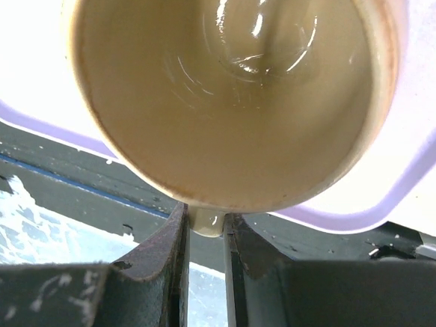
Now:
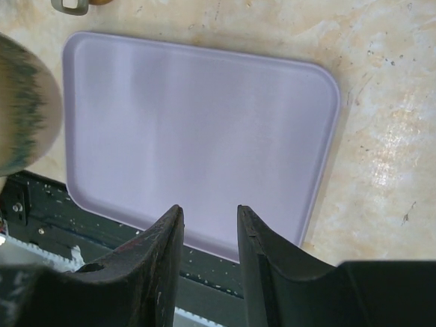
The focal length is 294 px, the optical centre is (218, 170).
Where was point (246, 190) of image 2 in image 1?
hidden
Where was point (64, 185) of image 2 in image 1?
out of view
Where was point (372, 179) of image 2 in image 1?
out of view
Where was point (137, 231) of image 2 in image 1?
[108, 161]
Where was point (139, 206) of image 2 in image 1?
hidden
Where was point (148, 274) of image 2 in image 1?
on the gripper
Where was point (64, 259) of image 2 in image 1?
[2, 192]
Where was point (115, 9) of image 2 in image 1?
out of view
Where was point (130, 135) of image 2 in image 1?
out of view
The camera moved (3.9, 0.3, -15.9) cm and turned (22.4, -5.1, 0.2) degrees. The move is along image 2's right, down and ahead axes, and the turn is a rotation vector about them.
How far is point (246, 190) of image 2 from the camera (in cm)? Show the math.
Same point in image 1: hidden, so can't triangulate
Depth by eye ≈ 31.6 cm
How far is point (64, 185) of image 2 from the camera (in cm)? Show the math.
Same point in image 1: out of view, so can't triangulate
Depth by eye ≈ 41.1 cm
